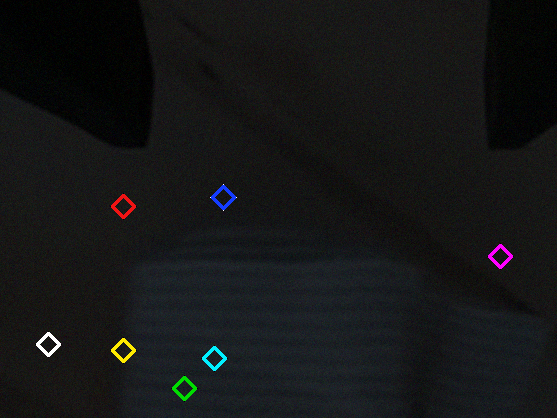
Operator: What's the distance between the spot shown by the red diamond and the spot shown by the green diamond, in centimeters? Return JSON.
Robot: {"value_cm": 5.3}
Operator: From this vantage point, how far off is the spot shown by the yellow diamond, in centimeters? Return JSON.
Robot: {"value_cm": 20.9}
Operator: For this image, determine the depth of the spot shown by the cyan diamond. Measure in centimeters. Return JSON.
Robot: {"value_cm": 18.2}
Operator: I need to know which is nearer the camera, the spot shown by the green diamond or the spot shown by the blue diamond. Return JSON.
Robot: {"value": "spot shown by the green diamond"}
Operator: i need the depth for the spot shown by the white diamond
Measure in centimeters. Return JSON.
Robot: {"value_cm": 20.4}
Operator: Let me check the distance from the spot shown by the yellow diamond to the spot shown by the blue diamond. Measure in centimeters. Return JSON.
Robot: {"value_cm": 4.4}
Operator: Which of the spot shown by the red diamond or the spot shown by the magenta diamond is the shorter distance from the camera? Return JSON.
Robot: {"value": "spot shown by the red diamond"}
